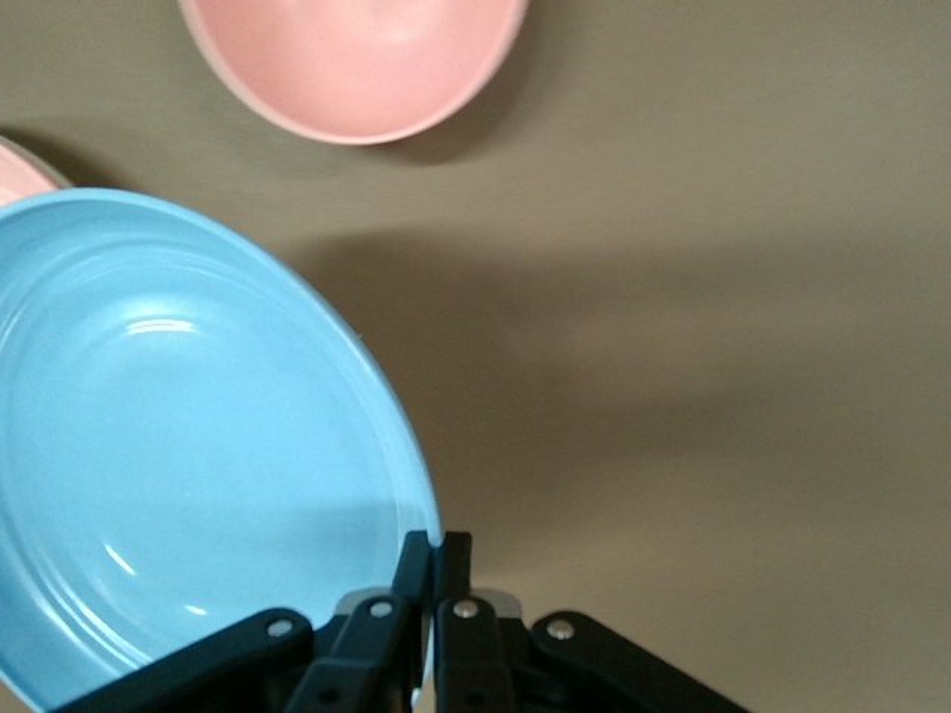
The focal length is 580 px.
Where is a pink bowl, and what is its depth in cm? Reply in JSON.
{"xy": [357, 60], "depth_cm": 26.5}
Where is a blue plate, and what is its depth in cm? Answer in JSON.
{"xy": [179, 446], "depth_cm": 17.3}
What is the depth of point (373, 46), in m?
0.264
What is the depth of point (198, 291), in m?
0.159
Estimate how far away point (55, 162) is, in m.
0.293
